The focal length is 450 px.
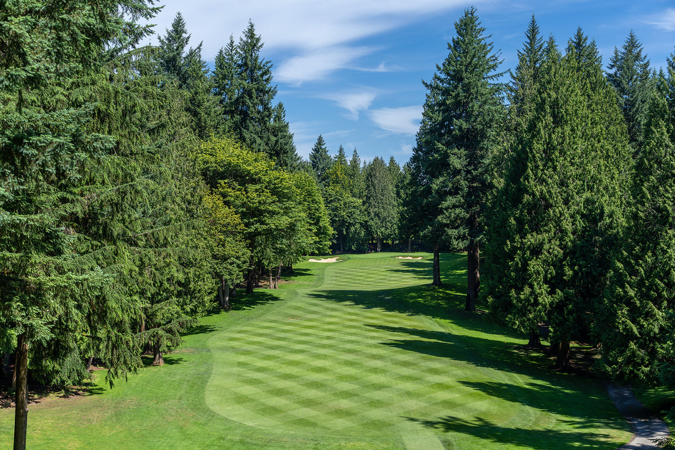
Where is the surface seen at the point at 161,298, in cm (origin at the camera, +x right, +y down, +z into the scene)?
(-973, 406, 2473)

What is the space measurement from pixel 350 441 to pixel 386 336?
50.3 feet

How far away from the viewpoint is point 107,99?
1502 cm

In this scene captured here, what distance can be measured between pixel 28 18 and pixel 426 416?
18.3 meters

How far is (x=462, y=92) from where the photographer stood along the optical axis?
40.2 meters

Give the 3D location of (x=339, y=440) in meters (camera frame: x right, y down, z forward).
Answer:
(0.07, 7.90, 16.38)

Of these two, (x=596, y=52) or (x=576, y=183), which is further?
(x=596, y=52)

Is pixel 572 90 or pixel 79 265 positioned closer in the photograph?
pixel 79 265

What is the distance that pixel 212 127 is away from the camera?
5050cm

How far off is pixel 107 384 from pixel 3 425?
6.49 m

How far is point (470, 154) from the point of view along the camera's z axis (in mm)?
40438

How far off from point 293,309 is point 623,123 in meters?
33.2

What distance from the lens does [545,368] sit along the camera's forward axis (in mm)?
25875

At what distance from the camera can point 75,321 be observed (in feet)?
42.8

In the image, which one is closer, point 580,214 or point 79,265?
point 79,265

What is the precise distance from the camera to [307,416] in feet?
61.3

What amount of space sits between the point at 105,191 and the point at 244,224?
28.8 m

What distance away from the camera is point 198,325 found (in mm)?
36875

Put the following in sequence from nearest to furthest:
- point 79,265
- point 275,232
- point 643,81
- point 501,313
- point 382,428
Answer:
point 79,265
point 382,428
point 501,313
point 275,232
point 643,81

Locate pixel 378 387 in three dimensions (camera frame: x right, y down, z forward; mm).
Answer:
(1982, 7887, 21719)

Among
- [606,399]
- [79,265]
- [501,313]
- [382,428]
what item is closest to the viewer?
[79,265]

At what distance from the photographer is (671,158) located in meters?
19.4

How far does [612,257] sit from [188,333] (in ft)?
94.6
